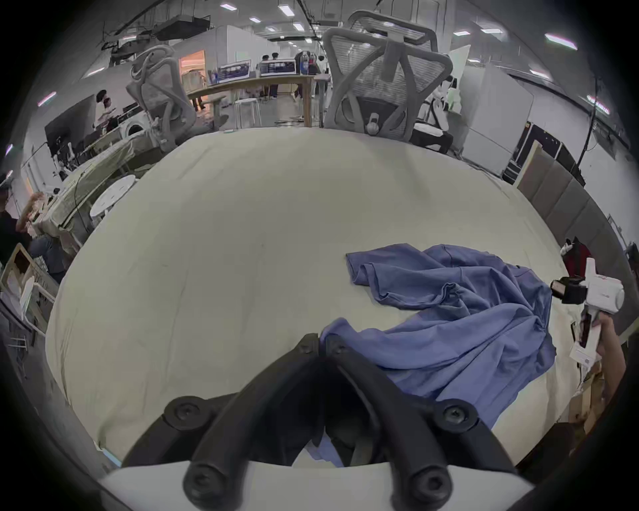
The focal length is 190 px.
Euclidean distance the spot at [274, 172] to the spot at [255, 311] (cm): 36.7
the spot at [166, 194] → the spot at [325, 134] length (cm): 63.2
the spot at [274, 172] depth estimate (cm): 45.3
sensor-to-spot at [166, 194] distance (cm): 39.0
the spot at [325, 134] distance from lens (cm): 68.7
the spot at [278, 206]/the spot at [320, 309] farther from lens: spot at [278, 206]
